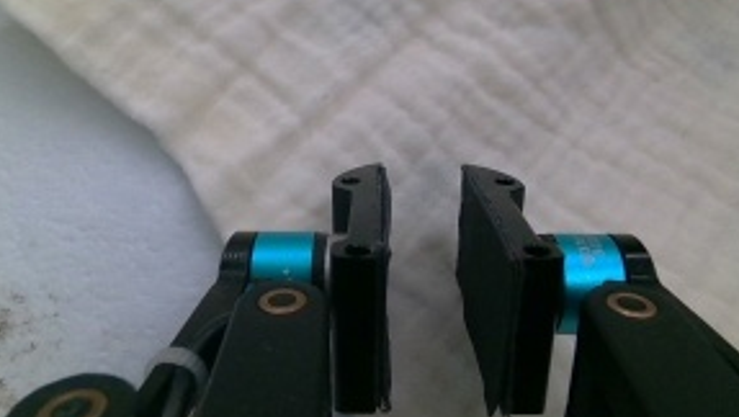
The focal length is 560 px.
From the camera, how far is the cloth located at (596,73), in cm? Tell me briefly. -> The camera is 12.1 centimetres from the cloth located at (596,73).
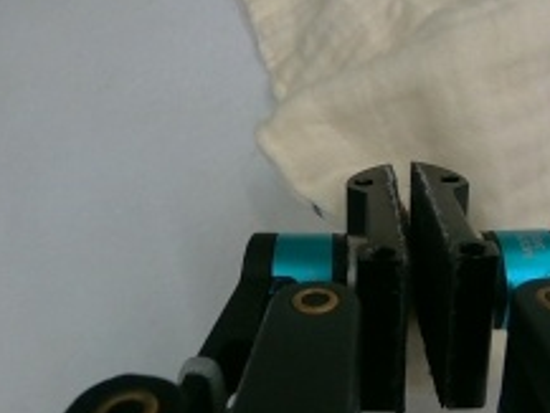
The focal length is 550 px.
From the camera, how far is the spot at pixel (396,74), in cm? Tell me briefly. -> The camera is 13.9 centimetres from the spot at pixel (396,74).
